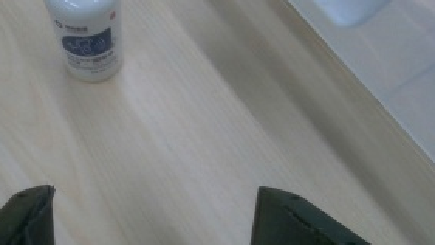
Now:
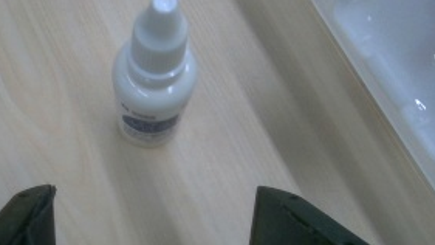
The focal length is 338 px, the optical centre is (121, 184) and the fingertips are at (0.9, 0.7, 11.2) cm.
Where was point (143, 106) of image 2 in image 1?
[73, 16]
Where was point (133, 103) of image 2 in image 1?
[65, 15]
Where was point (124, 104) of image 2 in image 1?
[57, 21]
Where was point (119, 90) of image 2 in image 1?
[52, 8]
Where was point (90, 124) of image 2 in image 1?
[40, 69]
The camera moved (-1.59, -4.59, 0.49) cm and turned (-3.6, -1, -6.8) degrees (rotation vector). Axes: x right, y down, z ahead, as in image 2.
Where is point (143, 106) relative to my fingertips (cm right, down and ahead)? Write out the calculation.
Match in image 1: (73, 16)
Lens distortion: small
Without the rotation = (73, 16) rotated by (3.6, 1, 6.8) degrees = (100, -15)
Parallax in y = -15 - 106 = -121 px
Pixels from centre = -15 - 184 = -199 px
Depth = (focal length × move down - pixels from centre × move ahead) / parallax = (338 × (-4.59) - (-199) × 0.49) / (-121) = (-1551.42 - (-97.51)) / (-121) = -1453.91 / (-121) = 12.0 cm
Right of the camera = (x - centre x) × depth / focal length = (143 - 121) × 12.0 / 338 = 0.8 cm
Down from the camera = (y - centre y) × depth / focal length = (106 - 184) × 12.0 / 338 = -2.8 cm
Offset = (right, down, depth) - fingertips = (0.8, -2.8, 12.0) - (0.9, 0.7, 11.2) = (-0.1, -3.5, 0.8) cm
If I closed now, would that point be between the fingertips? no
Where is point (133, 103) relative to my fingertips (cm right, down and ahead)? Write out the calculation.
Match in image 1: (65, 15)
Lens distortion: small
Without the rotation = (65, 15) rotated by (3.6, 1, 6.8) degrees = (92, -17)
Parallax in y = -17 - 103 = -120 px
Pixels from centre = -17 - 184 = -201 px
Depth = (focal length × move down - pixels from centre × move ahead) / parallax = (338 × (-4.59) - (-201) × 0.49) / (-120) = (-1551.42 - (-98.49)) / (-120) = -1452.93 / (-120) = 12.1 cm
Right of the camera = (x - centre x) × depth / focal length = (133 - 121) × 12.1 / 338 = 0.4 cm
Down from the camera = (y - centre y) × depth / focal length = (103 - 184) × 12.1 / 338 = -2.9 cm
Offset = (right, down, depth) - fingertips = (0.4, -2.9, 12.1) - (0.9, 0.7, 11.2) = (-0.5, -3.6, 0.9) cm
If I closed now, would that point be between the fingertips? no
